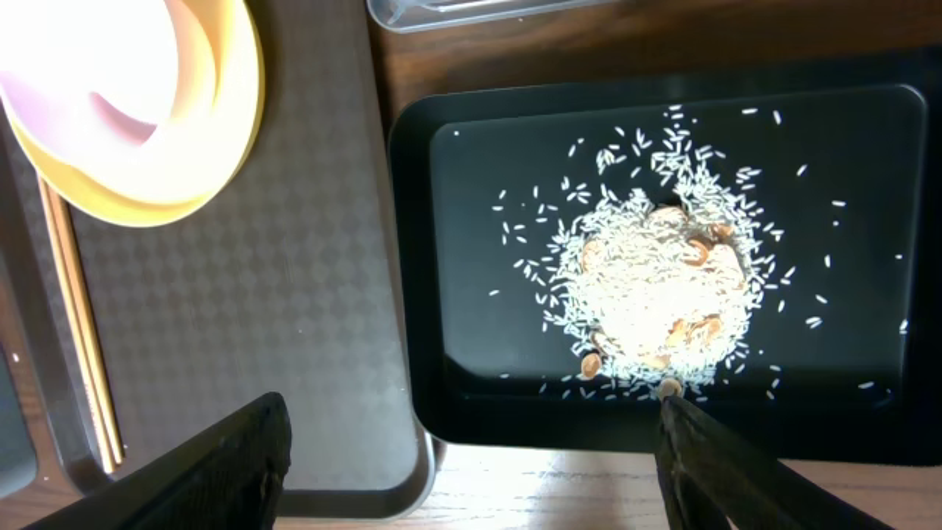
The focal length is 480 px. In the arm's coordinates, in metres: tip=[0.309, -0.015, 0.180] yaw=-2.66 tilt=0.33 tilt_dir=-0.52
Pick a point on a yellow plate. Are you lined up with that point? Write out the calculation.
Yellow plate: pixel (233, 41)
Spot straight below the gripper: (526, 275)
Offset right in the picture ≈ -0.176 m
Offset up in the picture ≈ 0.135 m
Picture right, in the arm's axes = (cos(yaw), sin(yaw)) = (cos(-2.66), sin(-2.66)) = (-0.886, -0.463)
Picture up, in the arm's axes = (-sin(yaw), cos(yaw)) = (0.463, -0.886)
Move = offset right × picture right + offset up × picture up = -0.176 × (-0.886, -0.463) + 0.135 × (0.463, -0.886) = (0.218, -0.038) m
Goal = tip + move = (0.309, -0.015) + (0.218, -0.038) = (0.527, -0.053) m
Length of the move = √(0.218² + (-0.038)²) = 0.221 m
Lined up (within 0.02 m)? 0.221 ≥ 0.02, so no
